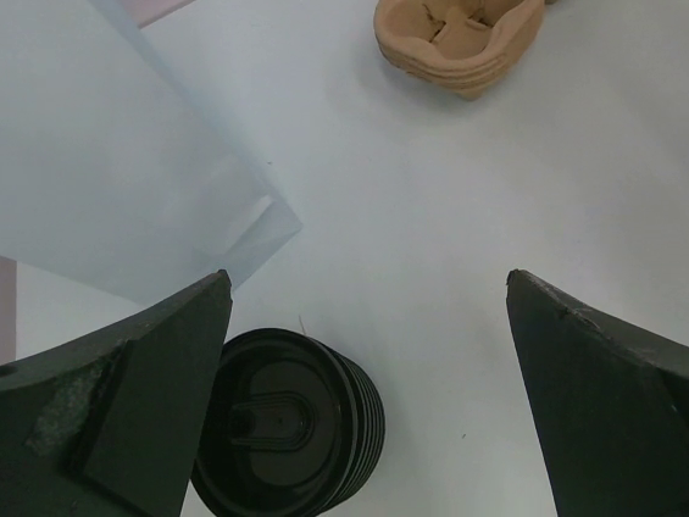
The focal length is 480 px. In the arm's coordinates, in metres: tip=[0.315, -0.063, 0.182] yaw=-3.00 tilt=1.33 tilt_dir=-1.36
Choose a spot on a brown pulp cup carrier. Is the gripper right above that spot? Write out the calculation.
Brown pulp cup carrier: pixel (459, 17)
Where the gripper would land: (443, 367)
Error right in the picture: about 0.035 m
Error up in the picture: about 0.257 m
Picture right, in the arm's axes = (cos(yaw), sin(yaw)) = (cos(-3.00), sin(-3.00)) = (-0.990, -0.141)
Picture up, in the arm's axes = (-sin(yaw), cos(yaw)) = (0.141, -0.990)
Move = error right * picture right + error up * picture up = 0.035 * (-0.990, -0.141) + 0.257 * (0.141, -0.990) = (0.002, -0.259) m
Target = tip + move = (0.315, -0.063) + (0.002, -0.259) = (0.317, -0.322) m
Length of the move = sqrt(0.002^2 + (-0.259)^2) = 0.259 m
Lined up (within 0.02 m)? 0.259 >= 0.02, so no
